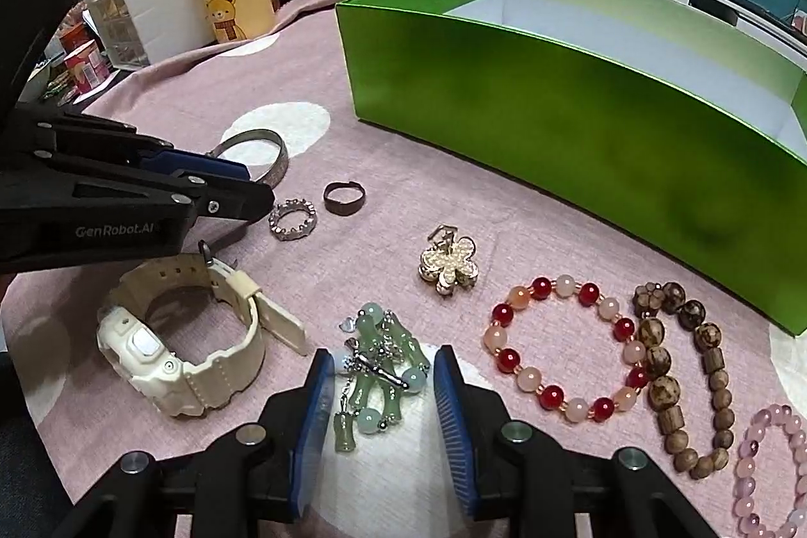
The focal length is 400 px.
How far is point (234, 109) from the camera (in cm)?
25.5
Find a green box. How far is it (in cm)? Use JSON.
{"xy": [582, 132], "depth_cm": 13.5}
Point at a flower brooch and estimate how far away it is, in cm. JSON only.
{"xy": [448, 266], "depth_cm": 13.9}
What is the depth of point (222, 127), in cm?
24.1
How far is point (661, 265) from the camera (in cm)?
14.1
